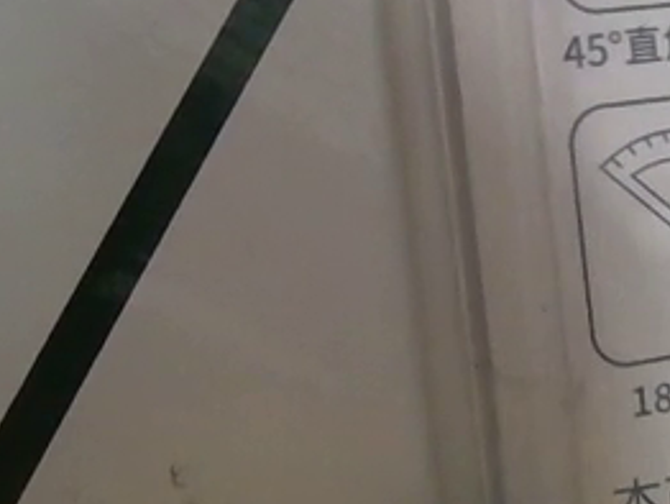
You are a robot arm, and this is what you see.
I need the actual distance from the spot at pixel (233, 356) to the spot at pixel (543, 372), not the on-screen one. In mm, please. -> Around 27 mm.
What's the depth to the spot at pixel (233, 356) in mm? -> Around 84 mm.
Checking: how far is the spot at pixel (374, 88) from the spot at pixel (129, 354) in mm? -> Around 29 mm.
